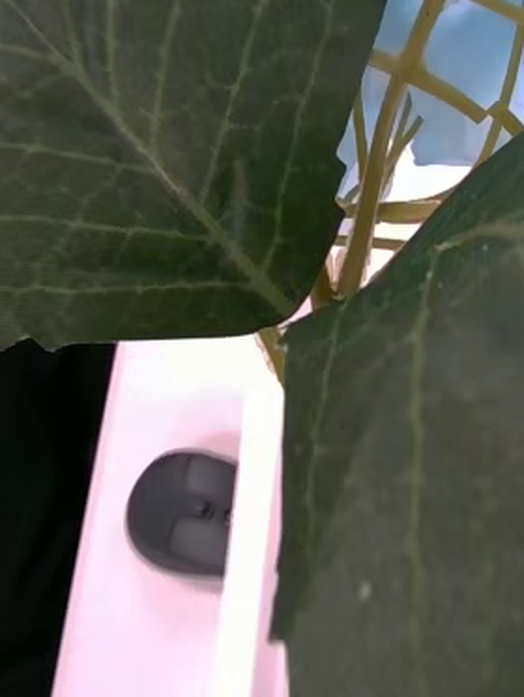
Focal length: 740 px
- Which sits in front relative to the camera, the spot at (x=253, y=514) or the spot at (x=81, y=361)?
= spot at (x=253, y=514)
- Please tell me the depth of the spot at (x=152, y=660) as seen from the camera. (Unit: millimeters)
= 401
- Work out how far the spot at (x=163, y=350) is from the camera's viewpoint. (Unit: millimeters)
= 510
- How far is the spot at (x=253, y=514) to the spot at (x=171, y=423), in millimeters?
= 201
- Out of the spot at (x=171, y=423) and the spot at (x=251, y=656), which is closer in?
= spot at (x=251, y=656)
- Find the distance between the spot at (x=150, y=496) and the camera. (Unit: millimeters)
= 439
